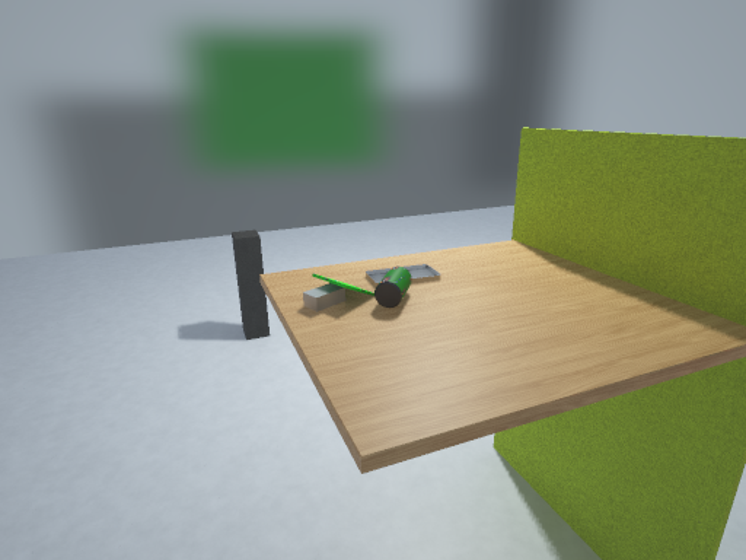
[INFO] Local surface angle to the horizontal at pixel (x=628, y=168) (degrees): 90
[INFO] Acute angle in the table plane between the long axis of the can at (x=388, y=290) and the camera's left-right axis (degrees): 74
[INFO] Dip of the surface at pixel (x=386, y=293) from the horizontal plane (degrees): 90
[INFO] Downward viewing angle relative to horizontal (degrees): 20
